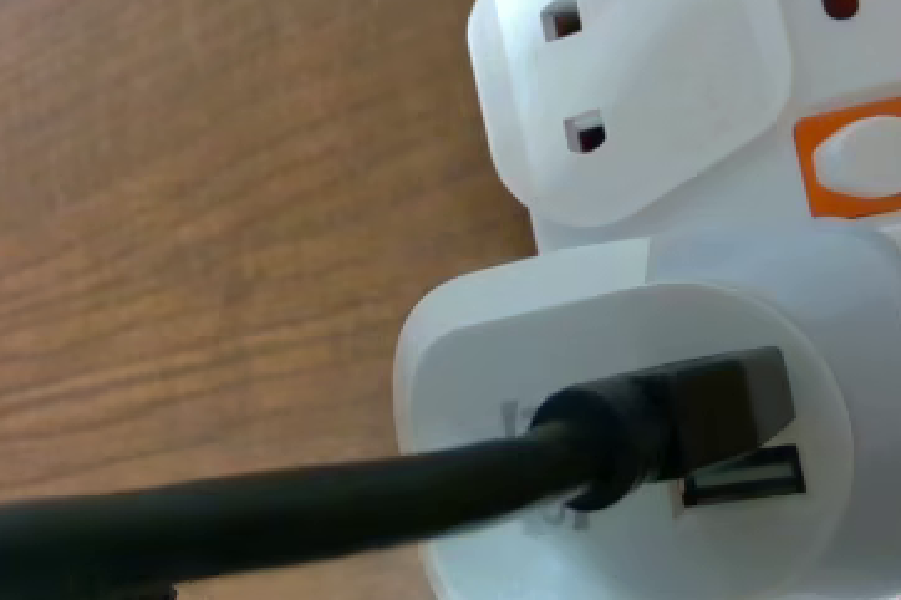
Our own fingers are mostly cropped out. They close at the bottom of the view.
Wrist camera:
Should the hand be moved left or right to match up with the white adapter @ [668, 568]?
Right.
